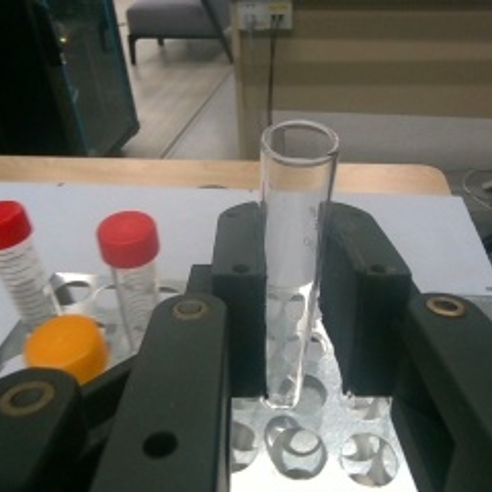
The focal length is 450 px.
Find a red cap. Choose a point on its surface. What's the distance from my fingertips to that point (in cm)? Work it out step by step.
Where the fingertips would meet: pixel (295, 271), depth ≈ 11.2 cm
Red cap: pixel (126, 230), depth ≈ 15.5 cm
Ahead = object depth − fingertip depth = 15.5 − 11.2 = 4.3 cm
Right of the fingertips ≈ -5.5 cm
Down from the fingertips ≈ -1.2 cm
Distance = √(ahead² + right² + down²) = √(4.3² + (-5.5)² + (-1.2)²) = 7.1 cm
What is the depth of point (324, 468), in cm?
14.6
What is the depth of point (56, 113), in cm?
150.1
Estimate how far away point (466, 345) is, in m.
0.06
